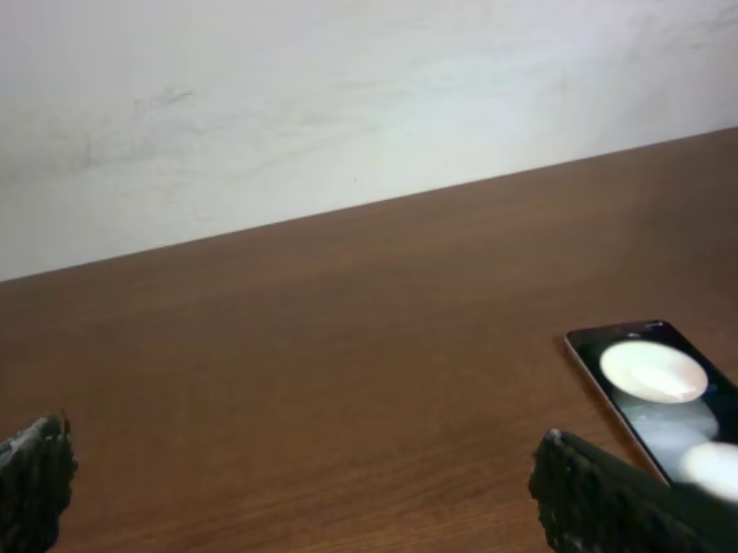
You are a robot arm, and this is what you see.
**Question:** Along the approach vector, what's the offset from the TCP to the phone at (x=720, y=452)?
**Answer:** Roughly 12.1 centimeters.

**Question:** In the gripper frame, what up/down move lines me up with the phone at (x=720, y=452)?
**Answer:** 12.4 centimeters down.

